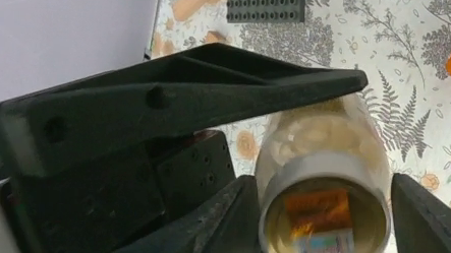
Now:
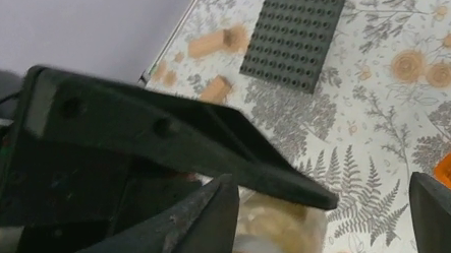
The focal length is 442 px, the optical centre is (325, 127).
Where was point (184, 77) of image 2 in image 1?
[180, 43]
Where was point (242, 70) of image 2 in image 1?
[230, 19]
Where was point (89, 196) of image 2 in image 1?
moved
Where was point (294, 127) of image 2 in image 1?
[297, 62]
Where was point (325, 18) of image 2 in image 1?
out of view
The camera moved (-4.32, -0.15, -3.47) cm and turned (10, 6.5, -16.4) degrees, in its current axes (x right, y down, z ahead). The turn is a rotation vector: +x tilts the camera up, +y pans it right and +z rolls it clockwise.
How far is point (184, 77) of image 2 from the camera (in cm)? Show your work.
Same point in image 1: (180, 43)
Lens distortion: small
Without the rotation = (180, 43) rotated by (-10, -6.5, 16.4) degrees = (147, 73)
Shift in x = 147 - 184 = -37 px
Pixels from centre = 147 - 325 = -178 px
Depth = (focal length * move right - pixels from centre * move ahead) / shift = (442 * (-4.32) - (-178) * (-3.47)) / (-37) = (-1909.44 - 617.66) / (-37) = -2527.1 / (-37) = 68.3 cm
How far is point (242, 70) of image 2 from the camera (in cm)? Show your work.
Same point in image 1: (230, 19)
Lens distortion: small
Without the rotation = (230, 19) rotated by (-10, -6.5, 16.4) degrees = (204, 66)
Shift in x = 204 - 242 = -38 px
Pixels from centre = 204 - 325 = -121 px
Depth = (focal length * move right - pixels from centre * move ahead) / shift = (442 * (-4.32) - (-121) * (-3.47)) / (-38) = (-1909.44 - 419.87) / (-38) = -2329.31 / (-38) = 61.3 cm
